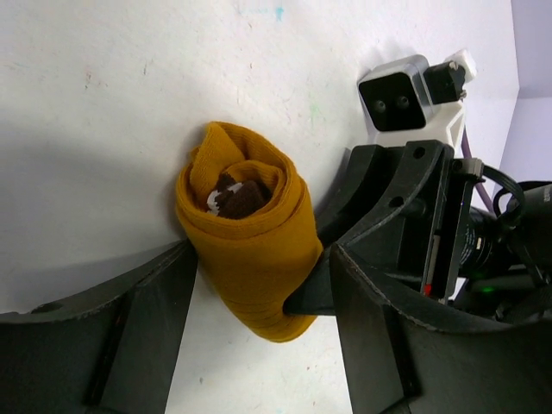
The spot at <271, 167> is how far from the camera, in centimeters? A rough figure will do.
14 centimeters.
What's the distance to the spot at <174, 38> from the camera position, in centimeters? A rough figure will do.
13 centimeters.
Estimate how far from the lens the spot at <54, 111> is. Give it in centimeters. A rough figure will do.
10 centimeters.
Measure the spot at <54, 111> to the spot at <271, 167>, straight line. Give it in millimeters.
78 millimeters.
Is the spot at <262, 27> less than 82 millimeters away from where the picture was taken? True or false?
False.
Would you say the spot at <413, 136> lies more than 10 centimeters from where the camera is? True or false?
True.
